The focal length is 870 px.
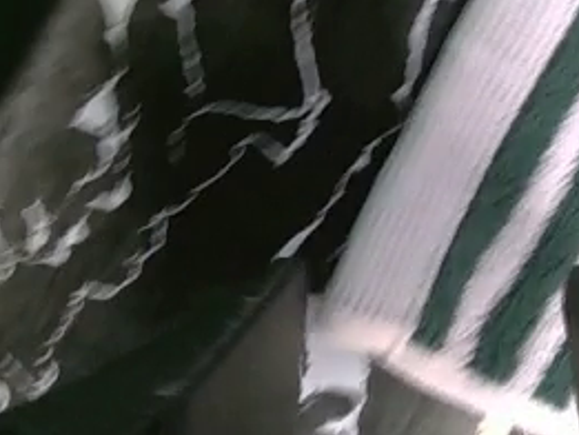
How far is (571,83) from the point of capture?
151 mm

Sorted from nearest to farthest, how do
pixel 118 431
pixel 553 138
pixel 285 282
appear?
pixel 118 431
pixel 285 282
pixel 553 138

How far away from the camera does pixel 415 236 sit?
0.156 m

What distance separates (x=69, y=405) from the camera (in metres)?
0.091

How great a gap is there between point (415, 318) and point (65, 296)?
0.061 meters

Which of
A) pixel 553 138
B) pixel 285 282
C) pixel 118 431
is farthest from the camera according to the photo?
pixel 553 138

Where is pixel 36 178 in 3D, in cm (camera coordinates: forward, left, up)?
(14.5, 3.9, 0.6)

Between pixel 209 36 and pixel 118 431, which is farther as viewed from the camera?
pixel 209 36

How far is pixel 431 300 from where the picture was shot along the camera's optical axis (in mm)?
160

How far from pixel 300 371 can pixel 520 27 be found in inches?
2.75

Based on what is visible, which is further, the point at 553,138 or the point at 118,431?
the point at 553,138

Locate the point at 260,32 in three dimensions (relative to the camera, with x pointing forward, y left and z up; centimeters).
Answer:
(14.2, 0.4, 3.0)

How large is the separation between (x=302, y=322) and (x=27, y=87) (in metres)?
0.056

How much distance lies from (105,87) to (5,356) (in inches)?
1.89

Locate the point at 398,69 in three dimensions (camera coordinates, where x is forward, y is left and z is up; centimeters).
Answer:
(14.7, -1.9, 2.5)

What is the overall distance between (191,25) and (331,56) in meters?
0.023

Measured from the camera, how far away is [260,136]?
14.7 centimetres

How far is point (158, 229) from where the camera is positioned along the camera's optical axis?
15.0cm

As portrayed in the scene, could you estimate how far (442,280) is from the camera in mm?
159

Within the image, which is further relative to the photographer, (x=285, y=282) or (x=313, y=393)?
(x=313, y=393)

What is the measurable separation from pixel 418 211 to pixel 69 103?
2.39 inches

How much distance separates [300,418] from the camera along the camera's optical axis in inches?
6.46

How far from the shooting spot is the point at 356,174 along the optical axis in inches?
5.96
